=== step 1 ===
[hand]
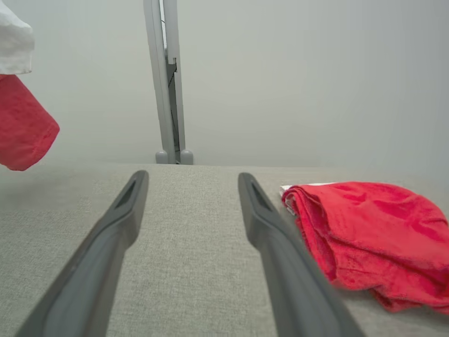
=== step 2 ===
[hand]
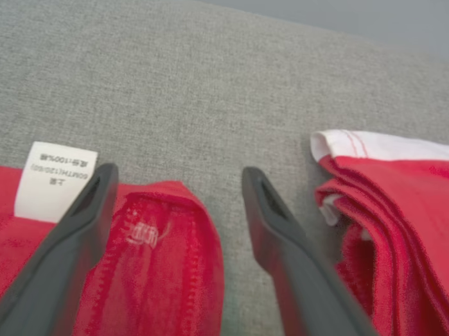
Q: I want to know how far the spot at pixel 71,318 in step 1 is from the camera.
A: 4.8 cm.
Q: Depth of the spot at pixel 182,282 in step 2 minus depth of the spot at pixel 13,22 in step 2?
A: -4.2 cm.
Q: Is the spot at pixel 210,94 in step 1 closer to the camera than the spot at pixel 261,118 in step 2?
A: No.
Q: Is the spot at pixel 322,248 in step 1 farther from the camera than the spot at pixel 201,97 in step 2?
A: Yes.
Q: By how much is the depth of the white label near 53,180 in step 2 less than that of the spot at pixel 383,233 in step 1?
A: 9.2 cm.
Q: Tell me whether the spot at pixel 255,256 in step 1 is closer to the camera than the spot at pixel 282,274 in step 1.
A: No.
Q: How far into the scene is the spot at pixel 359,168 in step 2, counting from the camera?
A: 12.8 cm.
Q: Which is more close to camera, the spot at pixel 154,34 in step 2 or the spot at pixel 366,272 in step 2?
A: The spot at pixel 366,272 in step 2.
